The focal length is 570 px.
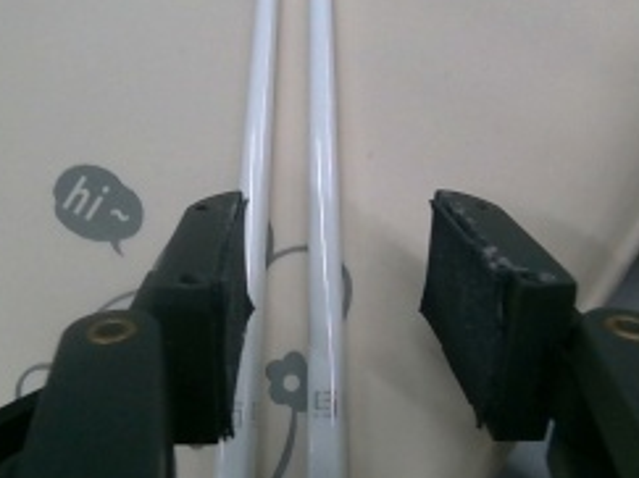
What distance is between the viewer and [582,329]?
74 millimetres

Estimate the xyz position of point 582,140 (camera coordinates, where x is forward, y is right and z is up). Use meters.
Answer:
(0.117, 0.053, 0.020)

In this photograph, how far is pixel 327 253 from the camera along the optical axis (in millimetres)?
122

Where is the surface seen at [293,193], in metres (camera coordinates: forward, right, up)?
(0.131, -0.006, 0.010)

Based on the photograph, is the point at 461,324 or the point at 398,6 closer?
the point at 461,324

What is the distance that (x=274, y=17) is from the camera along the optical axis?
15.3cm

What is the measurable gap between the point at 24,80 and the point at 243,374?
0.401 feet

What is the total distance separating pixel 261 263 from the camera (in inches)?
5.01

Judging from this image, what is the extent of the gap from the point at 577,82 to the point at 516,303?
7.0 cm

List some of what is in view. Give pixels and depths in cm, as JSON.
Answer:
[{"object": "chopsticks", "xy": [261, 114], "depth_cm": 14.2}]

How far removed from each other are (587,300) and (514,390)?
0.03m

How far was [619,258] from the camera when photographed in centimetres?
10.7

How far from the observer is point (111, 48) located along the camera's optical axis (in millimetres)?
169

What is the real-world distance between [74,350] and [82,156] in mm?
100

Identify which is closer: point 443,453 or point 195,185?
point 443,453

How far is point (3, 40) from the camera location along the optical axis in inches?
7.29

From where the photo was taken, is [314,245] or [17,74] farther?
[17,74]

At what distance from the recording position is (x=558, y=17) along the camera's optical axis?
0.427ft
